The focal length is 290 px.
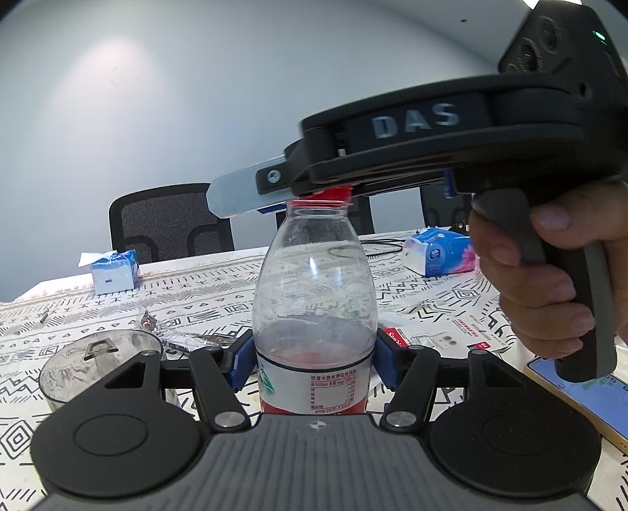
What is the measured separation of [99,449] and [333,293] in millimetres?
91

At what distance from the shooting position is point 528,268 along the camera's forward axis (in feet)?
0.328

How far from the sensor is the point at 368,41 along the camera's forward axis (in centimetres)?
174.9

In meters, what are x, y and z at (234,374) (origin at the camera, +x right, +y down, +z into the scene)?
(-0.029, 0.037, 0.097)

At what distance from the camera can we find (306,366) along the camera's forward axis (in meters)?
0.106

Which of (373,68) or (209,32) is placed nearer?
(209,32)

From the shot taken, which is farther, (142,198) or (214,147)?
(214,147)

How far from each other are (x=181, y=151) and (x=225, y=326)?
144.1 cm

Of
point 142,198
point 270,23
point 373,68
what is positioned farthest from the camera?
point 373,68

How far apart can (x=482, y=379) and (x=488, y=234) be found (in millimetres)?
63

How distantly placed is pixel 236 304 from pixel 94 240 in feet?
4.610

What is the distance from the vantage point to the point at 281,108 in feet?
5.314

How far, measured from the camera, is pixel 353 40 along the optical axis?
1702 millimetres

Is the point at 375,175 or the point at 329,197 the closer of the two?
the point at 375,175

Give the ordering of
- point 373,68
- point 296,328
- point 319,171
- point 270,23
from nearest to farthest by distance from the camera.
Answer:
point 319,171 < point 296,328 < point 270,23 < point 373,68

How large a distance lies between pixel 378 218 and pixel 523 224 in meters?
1.967

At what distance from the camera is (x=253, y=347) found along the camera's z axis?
12.0 centimetres

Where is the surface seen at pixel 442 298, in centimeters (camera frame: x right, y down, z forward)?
(19.8, 4.7, 43.0)

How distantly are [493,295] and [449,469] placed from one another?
1.397 ft

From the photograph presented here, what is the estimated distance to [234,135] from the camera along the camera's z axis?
1.544 metres

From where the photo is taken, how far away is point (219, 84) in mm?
1433

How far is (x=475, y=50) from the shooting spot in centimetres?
221.7

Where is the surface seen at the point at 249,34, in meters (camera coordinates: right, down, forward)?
(-0.436, -1.518, 1.416)
